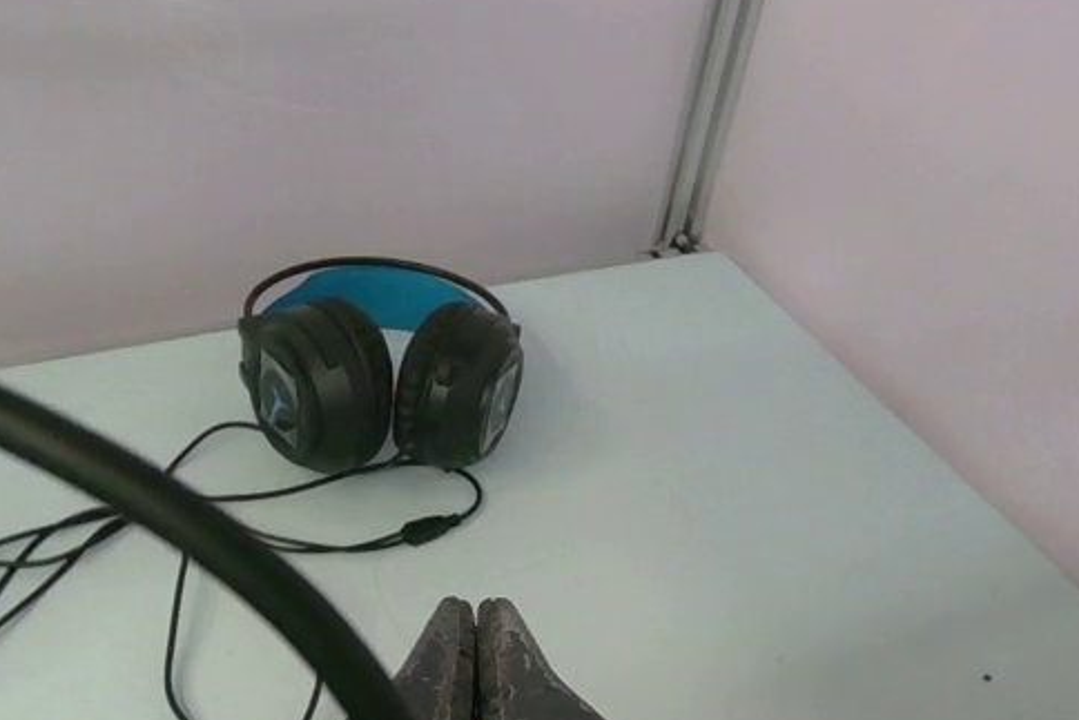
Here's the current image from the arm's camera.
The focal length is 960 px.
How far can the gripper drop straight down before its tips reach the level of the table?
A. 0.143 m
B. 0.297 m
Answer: B
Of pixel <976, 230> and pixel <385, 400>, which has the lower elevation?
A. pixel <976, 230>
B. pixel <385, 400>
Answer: B
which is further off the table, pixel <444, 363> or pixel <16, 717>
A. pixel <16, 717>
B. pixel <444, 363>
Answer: B
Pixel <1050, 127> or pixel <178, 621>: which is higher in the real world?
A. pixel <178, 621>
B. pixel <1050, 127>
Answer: B
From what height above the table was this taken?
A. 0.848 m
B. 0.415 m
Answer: B
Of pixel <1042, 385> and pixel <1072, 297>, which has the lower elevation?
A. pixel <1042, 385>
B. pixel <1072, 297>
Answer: A
